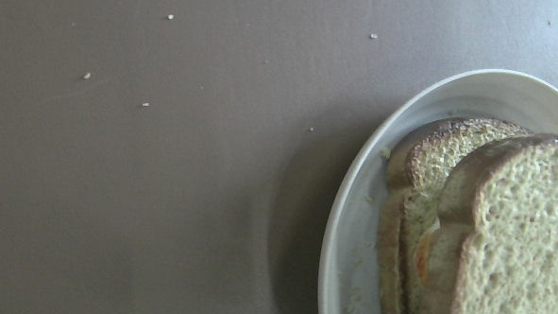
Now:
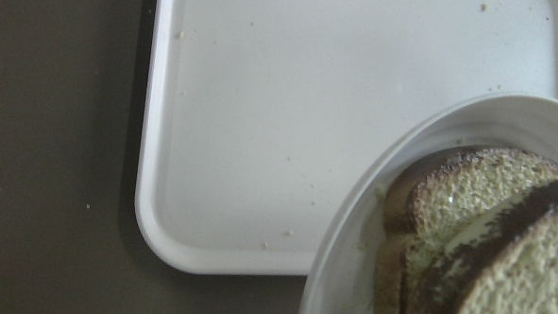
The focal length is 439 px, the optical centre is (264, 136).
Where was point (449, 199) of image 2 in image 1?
moved
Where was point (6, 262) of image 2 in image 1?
out of view
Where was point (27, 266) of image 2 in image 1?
out of view
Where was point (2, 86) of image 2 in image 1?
out of view
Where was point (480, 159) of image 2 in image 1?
moved
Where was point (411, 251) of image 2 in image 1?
moved
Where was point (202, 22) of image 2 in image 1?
out of view
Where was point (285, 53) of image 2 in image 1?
out of view
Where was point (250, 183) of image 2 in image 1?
out of view
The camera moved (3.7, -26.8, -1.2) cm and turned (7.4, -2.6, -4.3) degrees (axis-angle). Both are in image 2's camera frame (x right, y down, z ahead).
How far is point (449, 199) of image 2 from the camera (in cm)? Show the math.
Match in image 1: it moved, so can't triangulate
Depth ≈ 14.8 cm
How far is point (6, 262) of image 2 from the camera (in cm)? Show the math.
Match in image 1: out of view, so can't triangulate
Depth ≈ 19.7 cm
